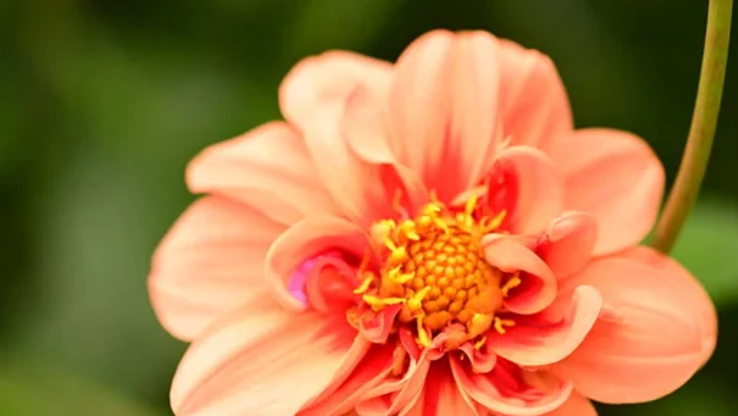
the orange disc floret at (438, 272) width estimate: 23 millimetres.
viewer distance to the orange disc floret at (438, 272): 251 millimetres.
